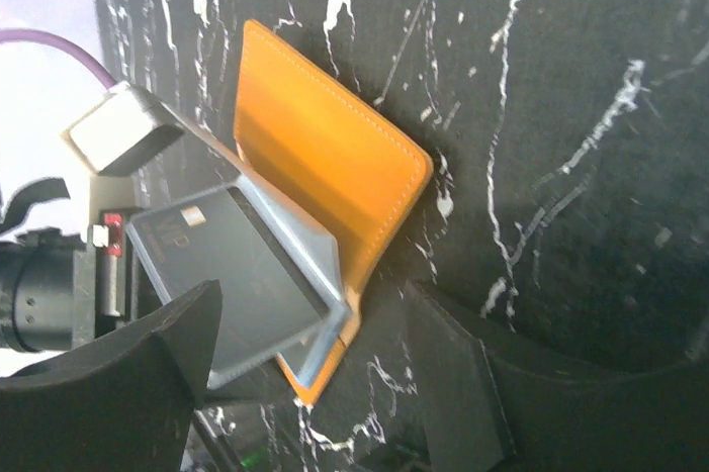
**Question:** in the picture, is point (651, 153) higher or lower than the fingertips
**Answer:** higher

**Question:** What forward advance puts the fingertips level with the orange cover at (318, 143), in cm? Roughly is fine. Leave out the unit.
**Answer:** 5

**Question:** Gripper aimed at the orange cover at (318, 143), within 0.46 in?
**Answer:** no

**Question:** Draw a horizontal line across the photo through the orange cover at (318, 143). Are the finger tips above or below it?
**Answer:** below

